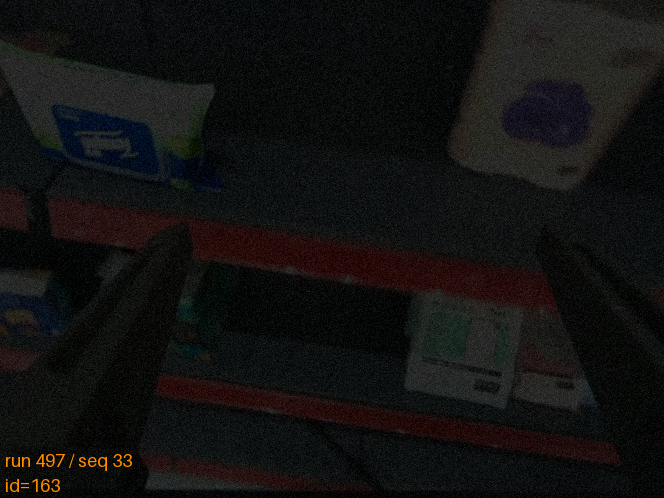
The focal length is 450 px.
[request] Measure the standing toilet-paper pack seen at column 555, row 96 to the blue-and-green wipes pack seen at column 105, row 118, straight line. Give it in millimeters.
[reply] About 425 millimeters, straight-line.
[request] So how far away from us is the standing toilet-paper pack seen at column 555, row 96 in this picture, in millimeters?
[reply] Roughly 445 millimeters.
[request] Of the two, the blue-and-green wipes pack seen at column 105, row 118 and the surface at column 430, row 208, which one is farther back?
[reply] The surface at column 430, row 208 is deeper.
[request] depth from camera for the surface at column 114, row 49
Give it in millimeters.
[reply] That's 627 millimeters.
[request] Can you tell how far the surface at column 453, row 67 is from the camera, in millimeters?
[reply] 614 millimeters from the camera.
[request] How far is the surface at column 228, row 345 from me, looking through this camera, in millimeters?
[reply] Estimated at 802 millimeters.
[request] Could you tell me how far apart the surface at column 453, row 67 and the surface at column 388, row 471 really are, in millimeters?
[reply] Roughly 892 millimeters.
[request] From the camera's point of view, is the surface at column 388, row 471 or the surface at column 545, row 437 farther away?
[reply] The surface at column 388, row 471.
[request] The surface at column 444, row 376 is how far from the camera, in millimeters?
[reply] I'd say 758 millimeters.
